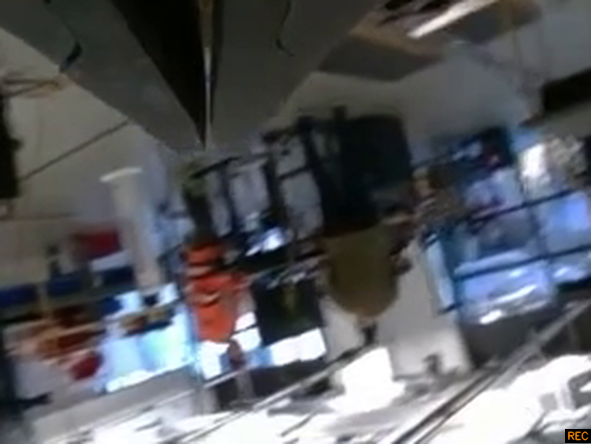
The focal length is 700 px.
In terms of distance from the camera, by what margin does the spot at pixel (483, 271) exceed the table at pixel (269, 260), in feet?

2.6

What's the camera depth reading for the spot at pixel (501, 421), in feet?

15.9

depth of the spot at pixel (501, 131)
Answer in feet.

17.4

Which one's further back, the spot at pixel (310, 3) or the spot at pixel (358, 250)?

spot at pixel (358, 250)

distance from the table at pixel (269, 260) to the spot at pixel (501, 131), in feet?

6.8

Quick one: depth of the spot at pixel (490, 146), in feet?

17.4

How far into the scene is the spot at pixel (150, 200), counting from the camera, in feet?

16.1

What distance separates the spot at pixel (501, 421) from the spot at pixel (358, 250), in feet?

5.7

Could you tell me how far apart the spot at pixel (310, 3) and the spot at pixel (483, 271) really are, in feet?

17.9

